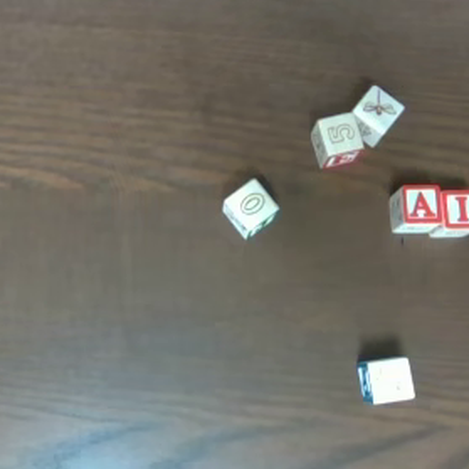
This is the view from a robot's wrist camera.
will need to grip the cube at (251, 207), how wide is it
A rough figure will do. About 3 cm, judging by the image.
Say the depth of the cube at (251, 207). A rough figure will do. The cube at (251, 207) sits about 41 cm away.
